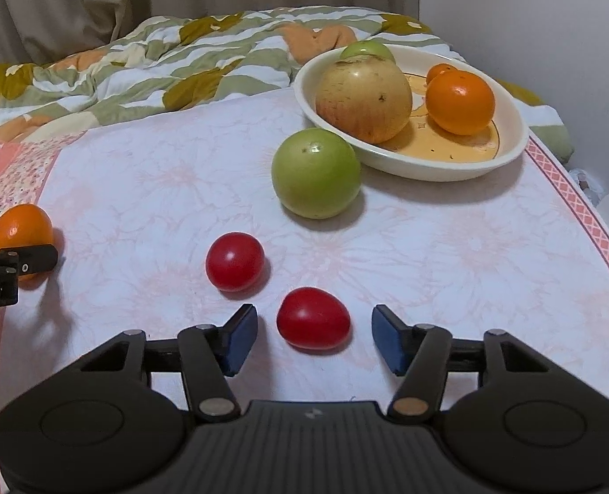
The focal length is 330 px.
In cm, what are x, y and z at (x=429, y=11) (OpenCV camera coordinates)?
(48.9, -92.1, 98.5)

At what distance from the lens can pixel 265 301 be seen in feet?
0.587

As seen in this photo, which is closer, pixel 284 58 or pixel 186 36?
pixel 284 58

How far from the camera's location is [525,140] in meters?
0.201

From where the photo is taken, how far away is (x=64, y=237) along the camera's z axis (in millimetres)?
209

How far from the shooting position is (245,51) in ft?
2.403

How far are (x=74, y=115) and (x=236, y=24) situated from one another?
61.3 centimetres

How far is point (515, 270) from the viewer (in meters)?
0.180

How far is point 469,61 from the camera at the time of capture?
0.895 meters

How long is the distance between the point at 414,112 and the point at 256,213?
0.170 meters

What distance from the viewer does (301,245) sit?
0.199 metres

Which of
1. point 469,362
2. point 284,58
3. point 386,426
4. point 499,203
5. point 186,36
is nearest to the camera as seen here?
point 386,426

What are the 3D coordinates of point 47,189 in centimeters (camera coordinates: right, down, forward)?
(-24.6, -5.1, 24.2)

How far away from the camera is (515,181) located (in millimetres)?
224

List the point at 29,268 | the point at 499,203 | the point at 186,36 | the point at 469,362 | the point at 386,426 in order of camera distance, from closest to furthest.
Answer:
the point at 386,426
the point at 469,362
the point at 29,268
the point at 499,203
the point at 186,36

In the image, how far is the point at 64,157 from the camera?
267 millimetres

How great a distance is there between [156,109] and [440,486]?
0.744 m

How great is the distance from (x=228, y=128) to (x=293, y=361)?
0.201 meters

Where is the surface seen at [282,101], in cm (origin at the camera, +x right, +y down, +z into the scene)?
(-2.1, -13.5, 28.7)

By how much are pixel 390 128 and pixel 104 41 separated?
1383 mm

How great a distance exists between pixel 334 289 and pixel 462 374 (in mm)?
83

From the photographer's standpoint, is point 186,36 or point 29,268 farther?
point 186,36

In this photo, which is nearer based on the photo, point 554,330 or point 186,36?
point 554,330
